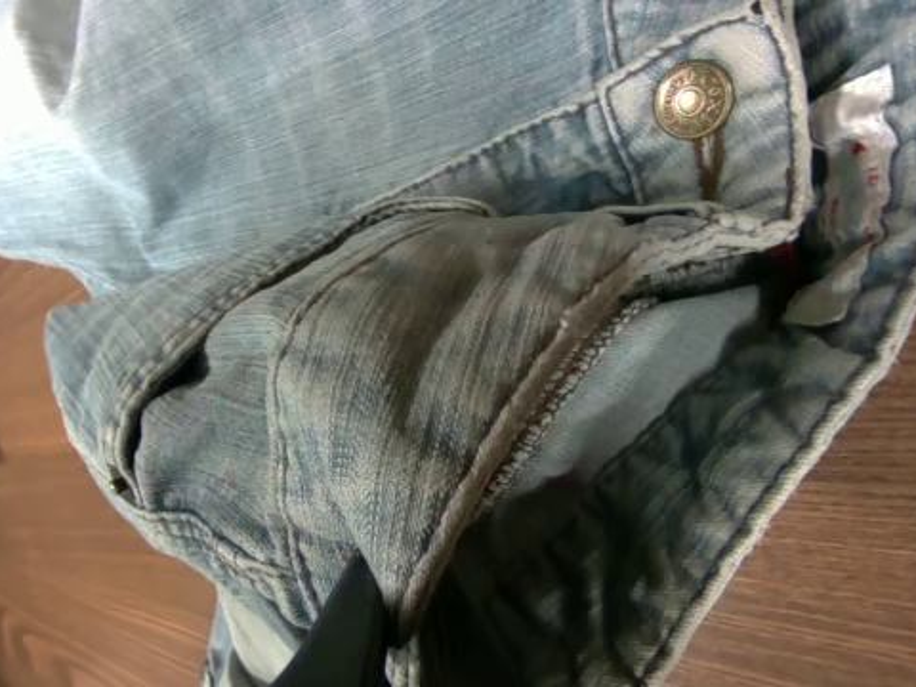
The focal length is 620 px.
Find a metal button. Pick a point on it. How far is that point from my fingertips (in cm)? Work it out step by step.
Where the fingertips would meet: at (412, 569), depth ≈ 9.5 cm
Metal button: at (693, 100), depth ≈ 14.3 cm
Forward = object depth - fingertip depth = 14.3 - 9.5 = 4.8 cm
Right of the fingertips ≈ 6.5 cm
Down from the fingertips ≈ -9.1 cm
Total distance = sqrt(forward^2 + right^2 + down^2) = sqrt(4.8^2 + 6.5^2 + (-9.1)^2) = 12.2 cm
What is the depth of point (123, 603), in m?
0.49
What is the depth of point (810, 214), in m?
0.14
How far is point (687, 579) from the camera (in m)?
0.14
